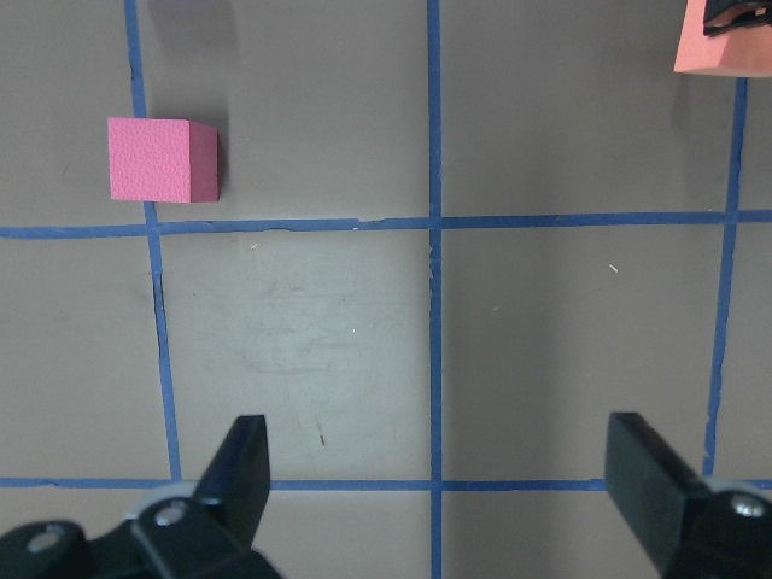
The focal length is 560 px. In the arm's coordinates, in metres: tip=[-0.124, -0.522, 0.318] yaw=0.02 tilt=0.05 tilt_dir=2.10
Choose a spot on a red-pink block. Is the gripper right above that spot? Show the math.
Red-pink block: pixel (162, 157)
Where the gripper would land: (427, 271)
Offset right in the image ≈ -0.191 m
Offset up in the image ≈ 0.095 m
Image right, in the arm's axes = (cos(yaw), sin(yaw)) = (cos(0.02), sin(0.02)) = (1.000, 0.020)
Image up, in the arm's axes = (-sin(yaw), cos(yaw)) = (-0.020, 1.000)
Move = offset right × image right + offset up × image up = -0.191 × (1.000, 0.020) + 0.095 × (-0.020, 1.000) = (-0.193, 0.091) m
New position = tip + move = (-0.124, -0.522) + (-0.193, 0.091) = (-0.317, -0.431) m
Distance to move = √((-0.193)² + 0.091²) = 0.213 m
Lined up (within 0.02 m)? 0.213 ≥ 0.02, so no
